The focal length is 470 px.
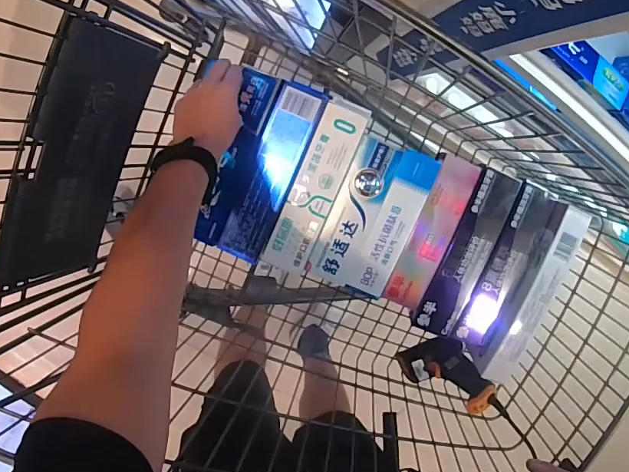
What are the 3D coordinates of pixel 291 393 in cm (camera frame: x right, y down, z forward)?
(-4.9, 36.6, 104.8)

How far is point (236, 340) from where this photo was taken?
2.081 feet

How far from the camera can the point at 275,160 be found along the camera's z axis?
1.861 feet

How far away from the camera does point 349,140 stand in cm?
54.5

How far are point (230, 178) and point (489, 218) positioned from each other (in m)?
0.326

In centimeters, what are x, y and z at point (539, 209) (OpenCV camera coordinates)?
(29.2, -2.6, 56.1)

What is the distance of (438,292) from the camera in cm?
58.9

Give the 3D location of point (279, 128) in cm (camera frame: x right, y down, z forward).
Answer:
(-4.2, -12.9, 55.8)

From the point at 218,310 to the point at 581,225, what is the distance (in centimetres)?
51.9

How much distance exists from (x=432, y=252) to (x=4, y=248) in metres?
0.481

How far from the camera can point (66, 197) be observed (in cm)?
42.0

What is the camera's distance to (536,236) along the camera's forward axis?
22.35 inches

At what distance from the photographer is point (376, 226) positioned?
0.582 m

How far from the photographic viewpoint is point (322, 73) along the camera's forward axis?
63.8cm

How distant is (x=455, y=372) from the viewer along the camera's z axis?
62.3cm

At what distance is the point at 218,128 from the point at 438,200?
282 mm
